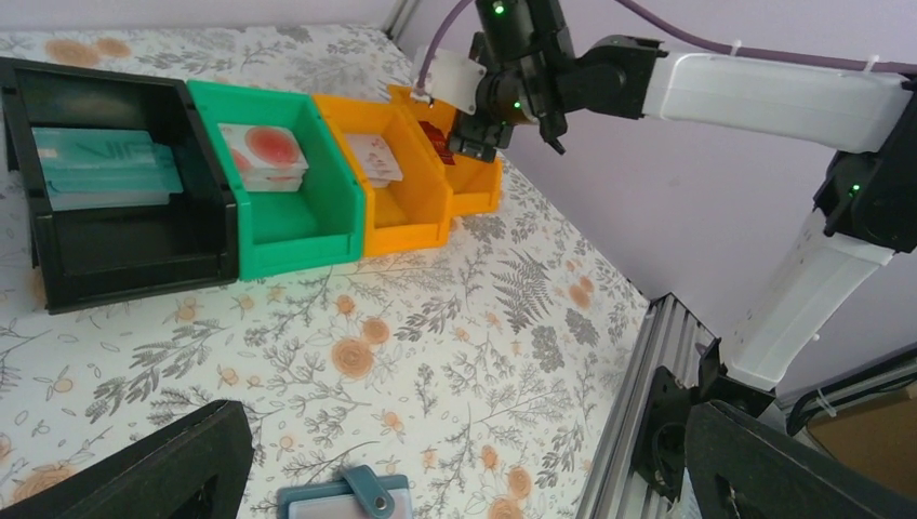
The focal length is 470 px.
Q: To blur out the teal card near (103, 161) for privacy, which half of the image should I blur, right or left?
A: left
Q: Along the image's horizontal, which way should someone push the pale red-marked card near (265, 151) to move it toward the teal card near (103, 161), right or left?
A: left
